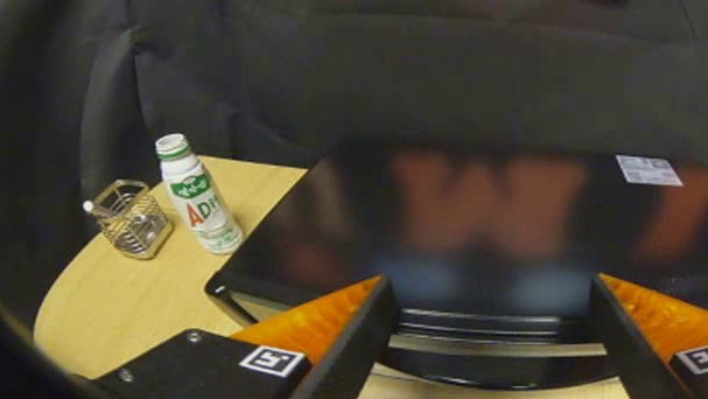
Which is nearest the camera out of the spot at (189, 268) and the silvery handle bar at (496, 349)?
Pretty sure it's the silvery handle bar at (496, 349).

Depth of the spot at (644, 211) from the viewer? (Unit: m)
Approximately 0.215 meters.

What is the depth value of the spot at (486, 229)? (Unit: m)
Approximately 0.228 meters.

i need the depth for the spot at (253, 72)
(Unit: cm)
About 79.6 centimeters from the camera.

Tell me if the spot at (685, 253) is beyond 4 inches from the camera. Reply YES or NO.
YES.

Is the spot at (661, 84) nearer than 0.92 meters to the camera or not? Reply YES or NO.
YES.

